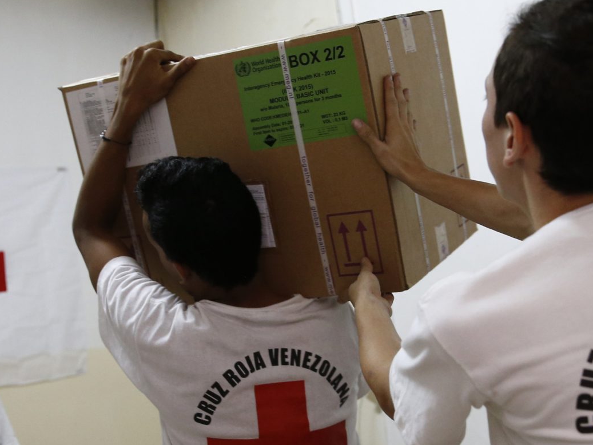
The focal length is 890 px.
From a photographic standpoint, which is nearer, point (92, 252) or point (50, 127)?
point (92, 252)

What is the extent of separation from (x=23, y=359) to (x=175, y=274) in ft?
7.62

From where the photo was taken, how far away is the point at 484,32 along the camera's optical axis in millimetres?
2420

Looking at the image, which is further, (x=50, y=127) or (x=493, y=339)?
(x=50, y=127)

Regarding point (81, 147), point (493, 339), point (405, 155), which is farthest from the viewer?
point (81, 147)

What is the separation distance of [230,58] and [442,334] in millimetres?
565

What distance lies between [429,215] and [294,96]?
0.25 metres

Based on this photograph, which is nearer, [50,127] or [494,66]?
[494,66]

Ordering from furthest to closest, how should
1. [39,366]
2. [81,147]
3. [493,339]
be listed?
[39,366]
[81,147]
[493,339]

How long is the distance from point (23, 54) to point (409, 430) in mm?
3240

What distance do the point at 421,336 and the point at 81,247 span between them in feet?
2.42

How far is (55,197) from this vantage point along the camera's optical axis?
364 centimetres

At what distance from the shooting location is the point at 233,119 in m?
1.23

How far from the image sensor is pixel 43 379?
3.49m

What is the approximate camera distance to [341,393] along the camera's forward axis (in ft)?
4.31

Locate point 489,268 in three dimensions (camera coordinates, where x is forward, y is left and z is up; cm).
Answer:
(79, -17, -4)

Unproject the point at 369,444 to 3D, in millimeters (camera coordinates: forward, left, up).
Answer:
(2954, -248, -753)

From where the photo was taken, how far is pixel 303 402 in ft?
4.18

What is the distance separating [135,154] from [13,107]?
2.53 metres

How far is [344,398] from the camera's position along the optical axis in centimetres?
133

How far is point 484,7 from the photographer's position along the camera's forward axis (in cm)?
243

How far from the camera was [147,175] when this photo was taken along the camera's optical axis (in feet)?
4.02

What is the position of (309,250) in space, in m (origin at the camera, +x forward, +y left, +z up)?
(1.25, -0.02, -0.04)
